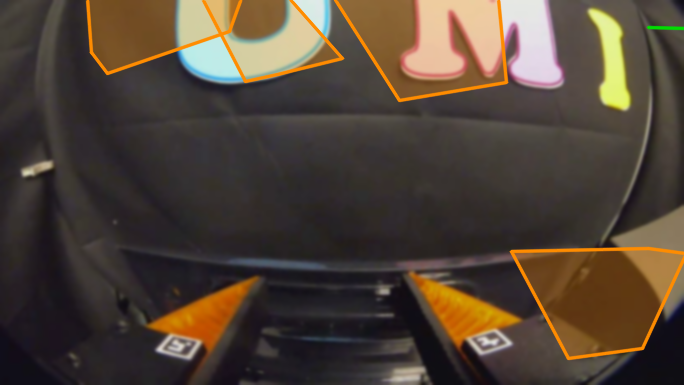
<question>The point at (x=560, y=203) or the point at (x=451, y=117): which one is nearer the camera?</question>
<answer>The point at (x=451, y=117)</answer>
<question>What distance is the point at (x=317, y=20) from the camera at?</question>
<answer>Roughly 345 millimetres</answer>
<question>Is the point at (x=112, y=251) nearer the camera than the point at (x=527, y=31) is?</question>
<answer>No</answer>
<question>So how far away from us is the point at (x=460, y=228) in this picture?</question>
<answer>Roughly 518 millimetres</answer>
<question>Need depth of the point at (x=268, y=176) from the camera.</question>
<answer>Roughly 470 millimetres</answer>
